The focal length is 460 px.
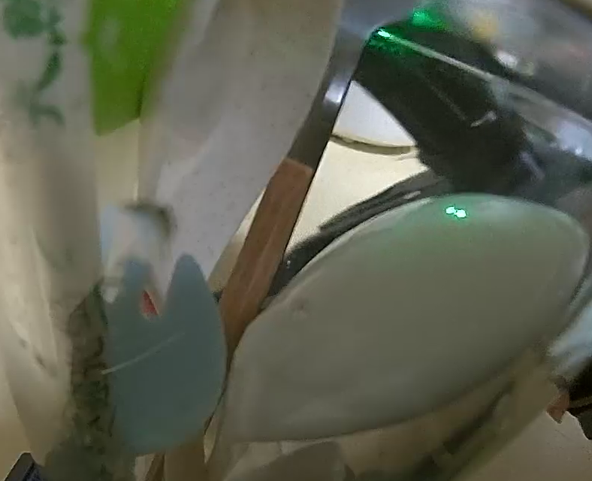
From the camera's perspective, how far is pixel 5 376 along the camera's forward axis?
0.151 meters

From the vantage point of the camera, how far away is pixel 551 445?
0.217 meters

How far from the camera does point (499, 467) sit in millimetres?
191

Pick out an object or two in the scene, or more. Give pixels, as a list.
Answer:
- green-and-white packet [121,16]
- light blue utensil [166,354]
- pale green spoon [408,317]

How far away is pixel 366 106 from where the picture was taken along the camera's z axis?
47.9 centimetres

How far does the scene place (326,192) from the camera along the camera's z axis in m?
0.396

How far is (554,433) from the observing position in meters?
0.227
